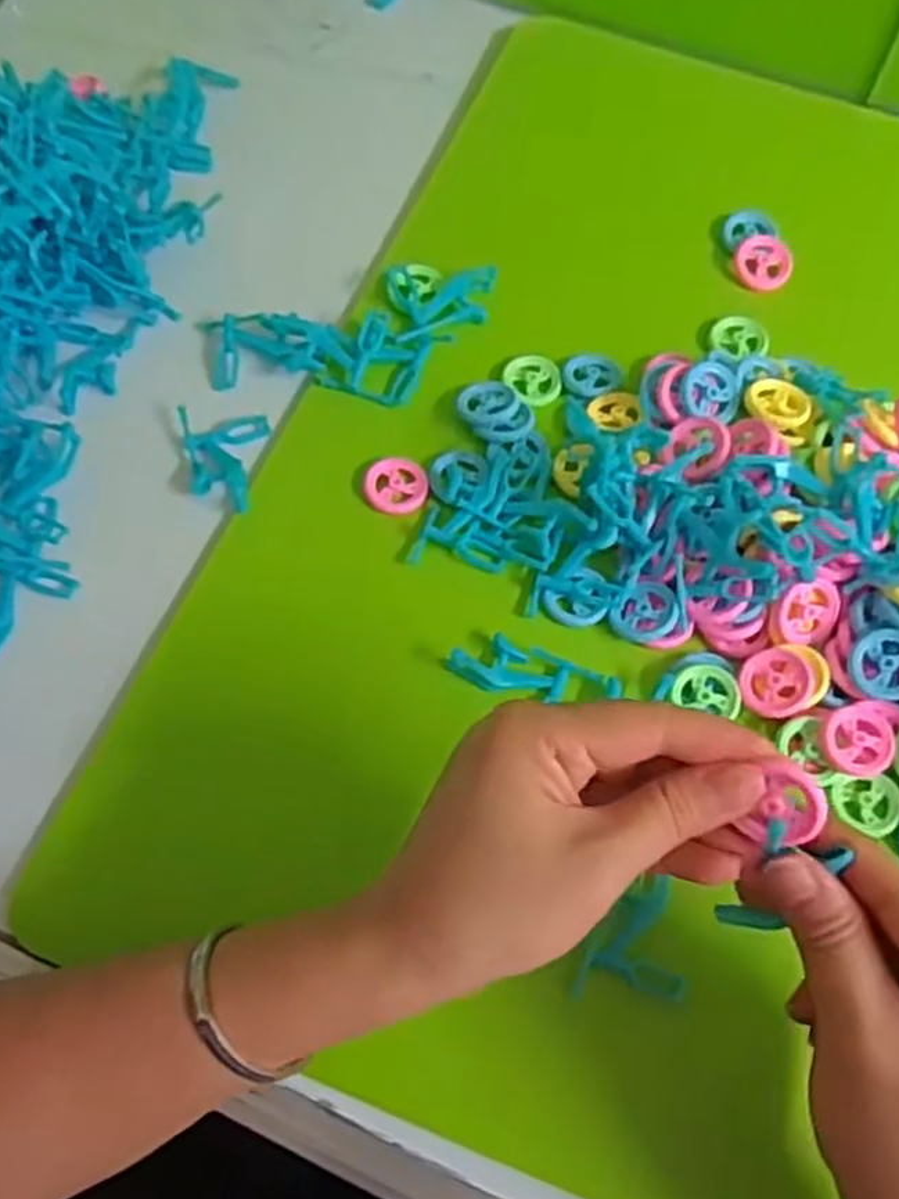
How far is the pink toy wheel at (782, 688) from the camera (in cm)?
40.9
